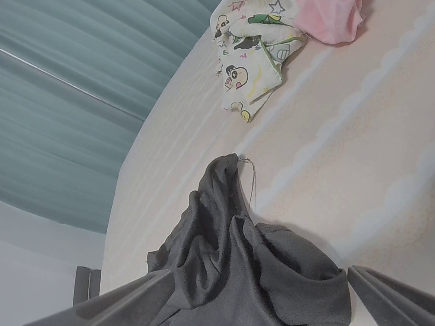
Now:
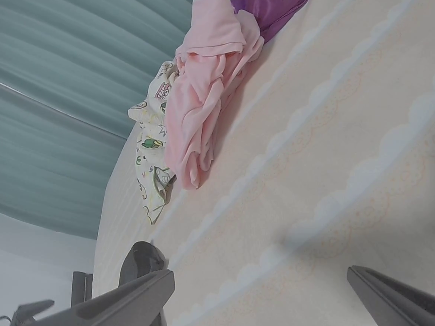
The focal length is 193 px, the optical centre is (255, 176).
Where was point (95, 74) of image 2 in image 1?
[115, 50]
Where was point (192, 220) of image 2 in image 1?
[361, 66]
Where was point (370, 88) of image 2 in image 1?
out of view
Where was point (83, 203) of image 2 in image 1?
[90, 192]
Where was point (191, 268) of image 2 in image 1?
[393, 107]
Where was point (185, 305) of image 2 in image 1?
[401, 164]
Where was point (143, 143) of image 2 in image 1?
[249, 19]
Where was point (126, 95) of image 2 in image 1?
[146, 73]
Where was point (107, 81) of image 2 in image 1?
[127, 58]
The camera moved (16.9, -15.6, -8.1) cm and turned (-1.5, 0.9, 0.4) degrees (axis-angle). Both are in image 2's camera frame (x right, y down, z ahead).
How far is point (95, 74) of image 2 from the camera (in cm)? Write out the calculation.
Same point in image 1: (115, 50)
Lens distortion: too large to triangulate
Estimated depth: about 106.8 cm
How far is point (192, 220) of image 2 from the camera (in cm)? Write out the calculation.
Same point in image 1: (361, 66)
Lens distortion: too large to triangulate
Estimated depth: about 22.6 cm
